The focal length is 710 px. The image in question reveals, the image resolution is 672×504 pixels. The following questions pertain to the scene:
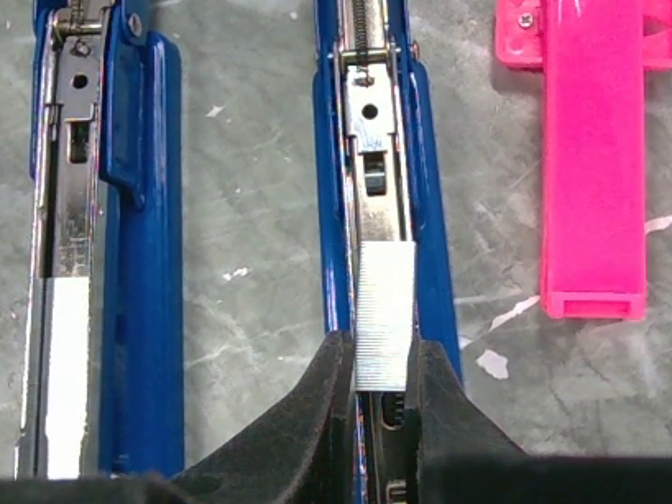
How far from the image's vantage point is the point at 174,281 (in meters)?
0.198

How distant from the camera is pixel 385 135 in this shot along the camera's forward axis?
173 millimetres

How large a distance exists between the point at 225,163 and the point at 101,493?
17.4 cm

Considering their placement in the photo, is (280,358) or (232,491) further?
(280,358)

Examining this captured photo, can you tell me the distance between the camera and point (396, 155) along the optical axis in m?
0.173

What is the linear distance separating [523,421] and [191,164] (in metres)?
0.115

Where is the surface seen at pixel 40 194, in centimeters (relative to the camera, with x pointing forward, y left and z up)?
(18.2, 7.1, 1.4)

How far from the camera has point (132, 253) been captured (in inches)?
7.60

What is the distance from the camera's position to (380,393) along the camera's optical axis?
0.147 m

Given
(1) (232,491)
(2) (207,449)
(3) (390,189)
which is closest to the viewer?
(1) (232,491)

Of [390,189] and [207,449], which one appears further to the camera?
[207,449]

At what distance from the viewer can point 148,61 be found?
202mm

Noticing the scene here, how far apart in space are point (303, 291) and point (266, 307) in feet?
0.035

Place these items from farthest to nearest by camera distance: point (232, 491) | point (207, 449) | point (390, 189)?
point (207, 449), point (390, 189), point (232, 491)

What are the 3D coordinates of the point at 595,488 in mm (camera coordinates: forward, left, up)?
(32, -12, -11)

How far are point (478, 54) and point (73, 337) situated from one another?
0.425ft

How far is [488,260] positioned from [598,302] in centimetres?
3.2

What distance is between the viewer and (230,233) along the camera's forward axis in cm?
20.2

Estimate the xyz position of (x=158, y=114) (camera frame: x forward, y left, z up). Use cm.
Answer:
(20.0, 4.7, 3.7)

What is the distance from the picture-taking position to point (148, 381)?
0.192 meters

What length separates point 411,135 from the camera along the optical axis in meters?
0.176

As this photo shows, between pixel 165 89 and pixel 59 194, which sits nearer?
pixel 59 194

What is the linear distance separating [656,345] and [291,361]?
0.322 ft
